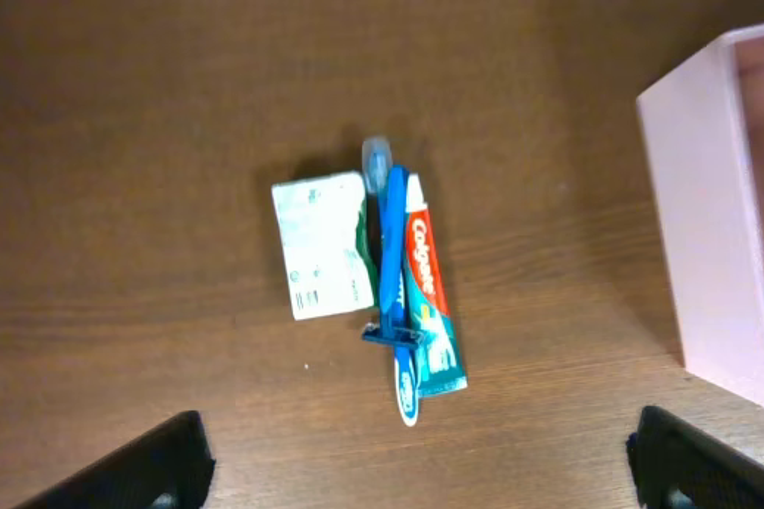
Please estimate the fingertips' distance from the toothpaste tube at (442, 377). Give it in centimetres. Reply in plain English. Answer: Roughly 22.5 centimetres.
